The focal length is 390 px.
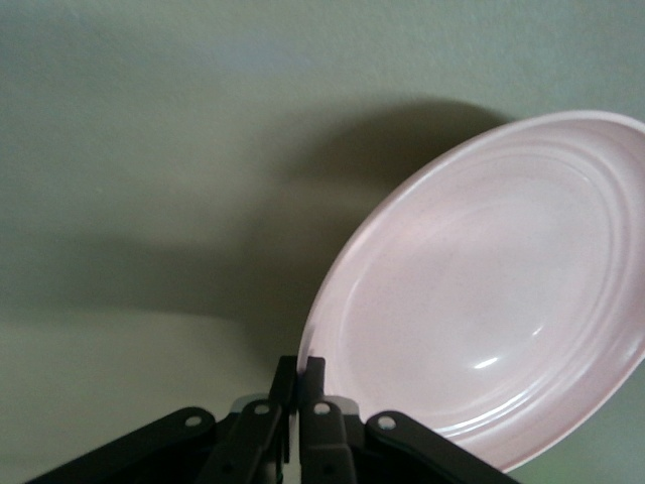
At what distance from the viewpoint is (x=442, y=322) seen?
0.178 meters

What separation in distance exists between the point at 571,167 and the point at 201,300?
18.0cm

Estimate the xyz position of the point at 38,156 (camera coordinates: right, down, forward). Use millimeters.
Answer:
(-122, -38, 164)

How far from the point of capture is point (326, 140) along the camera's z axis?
0.177m

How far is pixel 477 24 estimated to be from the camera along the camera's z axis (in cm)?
16.4

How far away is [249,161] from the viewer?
177 mm

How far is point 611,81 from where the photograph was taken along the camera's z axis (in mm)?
183

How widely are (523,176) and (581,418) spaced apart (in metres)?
0.138

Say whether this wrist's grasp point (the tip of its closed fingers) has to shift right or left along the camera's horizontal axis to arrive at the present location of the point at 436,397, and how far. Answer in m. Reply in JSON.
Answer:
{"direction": "right", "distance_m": 0.066}

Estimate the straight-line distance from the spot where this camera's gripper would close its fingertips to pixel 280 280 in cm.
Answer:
6.2

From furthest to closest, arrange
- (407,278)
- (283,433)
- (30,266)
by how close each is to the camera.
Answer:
(30,266), (407,278), (283,433)

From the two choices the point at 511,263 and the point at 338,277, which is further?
the point at 511,263

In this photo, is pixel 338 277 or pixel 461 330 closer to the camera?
pixel 338 277

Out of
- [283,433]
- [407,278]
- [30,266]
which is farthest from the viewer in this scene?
[30,266]

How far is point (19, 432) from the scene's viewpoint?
228 millimetres

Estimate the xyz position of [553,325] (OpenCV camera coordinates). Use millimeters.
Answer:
(113, 39, 192)

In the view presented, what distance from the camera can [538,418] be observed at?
7.98 inches

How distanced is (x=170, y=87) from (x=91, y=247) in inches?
3.37

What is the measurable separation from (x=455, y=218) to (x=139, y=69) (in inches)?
5.49

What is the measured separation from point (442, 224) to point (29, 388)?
0.237 m

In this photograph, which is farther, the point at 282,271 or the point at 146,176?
the point at 282,271

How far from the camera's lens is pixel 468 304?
17.8 centimetres

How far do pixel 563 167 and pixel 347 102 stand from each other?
0.091 meters

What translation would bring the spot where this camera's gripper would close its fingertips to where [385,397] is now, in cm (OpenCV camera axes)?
(3.9, 1.0, 2.0)

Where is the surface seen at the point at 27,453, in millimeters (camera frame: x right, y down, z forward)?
(-181, 126, 236)

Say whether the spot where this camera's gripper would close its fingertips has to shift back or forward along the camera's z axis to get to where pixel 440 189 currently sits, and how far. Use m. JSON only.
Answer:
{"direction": "back", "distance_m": 0.020}

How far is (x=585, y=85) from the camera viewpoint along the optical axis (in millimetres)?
182
